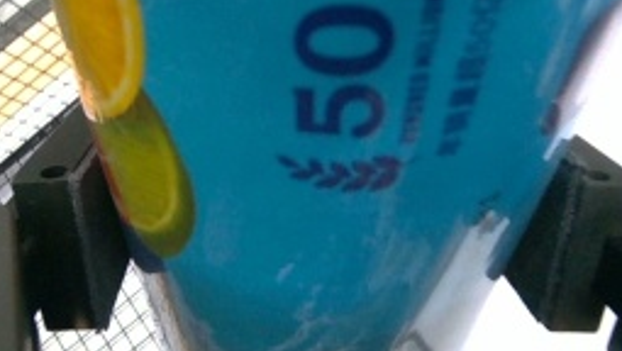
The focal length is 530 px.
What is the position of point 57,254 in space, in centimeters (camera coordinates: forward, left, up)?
(7.6, 3.7, -1.2)

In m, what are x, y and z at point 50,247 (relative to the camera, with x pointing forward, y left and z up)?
(0.075, 0.038, -0.011)

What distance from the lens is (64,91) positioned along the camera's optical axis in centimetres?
35.1

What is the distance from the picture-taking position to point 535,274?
0.293 ft

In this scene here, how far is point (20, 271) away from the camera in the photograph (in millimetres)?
63

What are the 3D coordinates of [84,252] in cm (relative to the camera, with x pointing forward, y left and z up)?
(7.6, 3.3, -1.1)

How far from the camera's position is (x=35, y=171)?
0.242 feet

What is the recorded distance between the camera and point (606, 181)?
78mm

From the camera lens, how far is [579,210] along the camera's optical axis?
7.9 centimetres

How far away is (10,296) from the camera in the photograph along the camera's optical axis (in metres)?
0.058

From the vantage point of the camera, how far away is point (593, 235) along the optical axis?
0.080 metres

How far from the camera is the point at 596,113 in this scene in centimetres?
31.7
